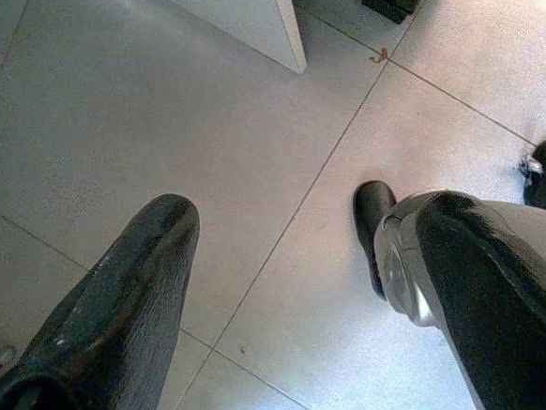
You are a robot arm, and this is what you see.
| floor pixel | (169, 115) |
| depth to the point at (0, 348) (inches) | 29.4 |
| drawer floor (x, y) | Not in this picture. |
